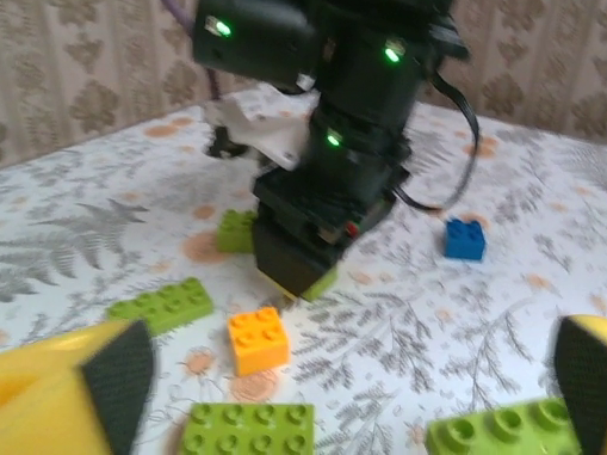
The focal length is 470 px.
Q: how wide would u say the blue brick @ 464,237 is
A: 0.033 m
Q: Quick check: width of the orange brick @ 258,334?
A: 0.032 m
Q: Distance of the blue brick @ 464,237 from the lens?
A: 0.389 m
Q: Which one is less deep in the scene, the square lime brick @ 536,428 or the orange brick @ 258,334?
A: the square lime brick
